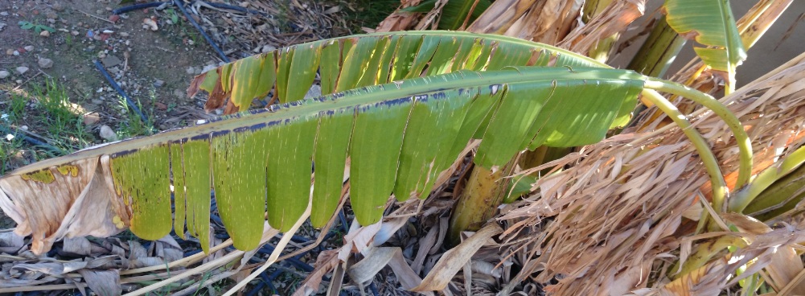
Judging from the image, the leaf midrib near (345, 100) is about 1.2 m long.
